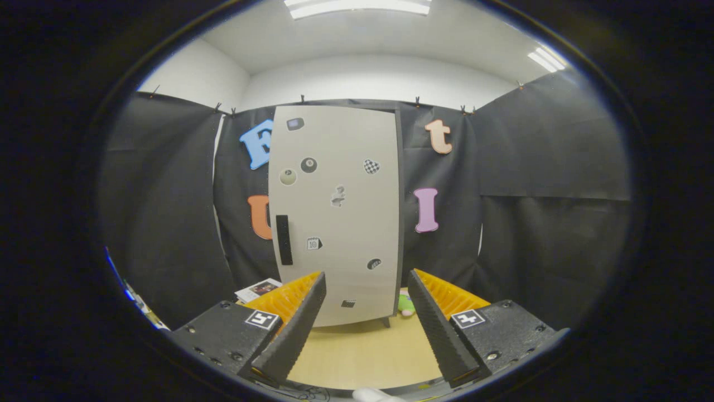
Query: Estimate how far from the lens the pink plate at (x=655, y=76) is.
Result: This image doesn't seem to have a pink plate in it.
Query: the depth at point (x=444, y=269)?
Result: 110 cm
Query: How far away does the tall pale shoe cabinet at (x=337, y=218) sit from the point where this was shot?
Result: 47 cm
